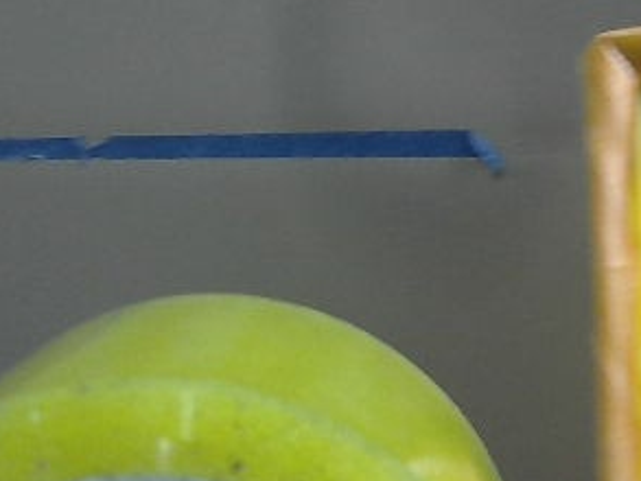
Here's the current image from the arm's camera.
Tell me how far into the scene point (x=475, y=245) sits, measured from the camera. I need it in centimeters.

36.2

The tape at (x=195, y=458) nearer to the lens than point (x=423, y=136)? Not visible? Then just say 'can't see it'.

yes

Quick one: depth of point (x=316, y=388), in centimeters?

12.5

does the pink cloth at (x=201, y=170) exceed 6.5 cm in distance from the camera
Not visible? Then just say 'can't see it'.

can't see it

